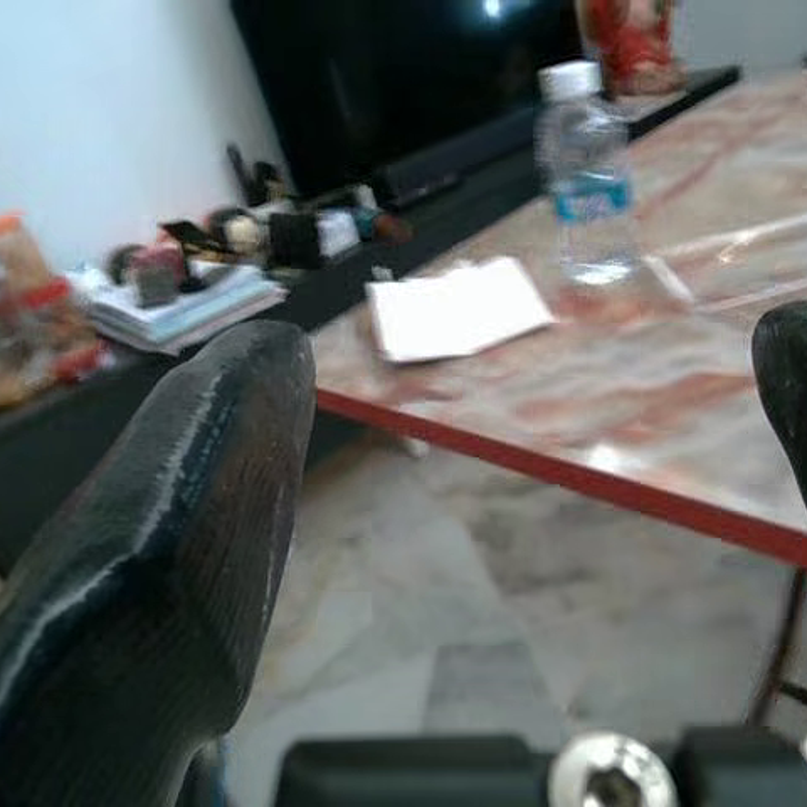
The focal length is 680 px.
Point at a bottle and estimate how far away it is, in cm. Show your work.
Location: (582, 135)
Opposite edges: (576, 61), (593, 284)
Size in the image = sqrt((593 - 576)^2 + (284 - 61)^2) = 224 px
Actual size ≈ 14.7 cm
Depth = focal length * actual size / size in the image = 680 * 14.7 / 224 = 44.6 cm
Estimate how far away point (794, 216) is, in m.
0.497
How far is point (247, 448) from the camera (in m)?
0.068
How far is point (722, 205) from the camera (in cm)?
55.5
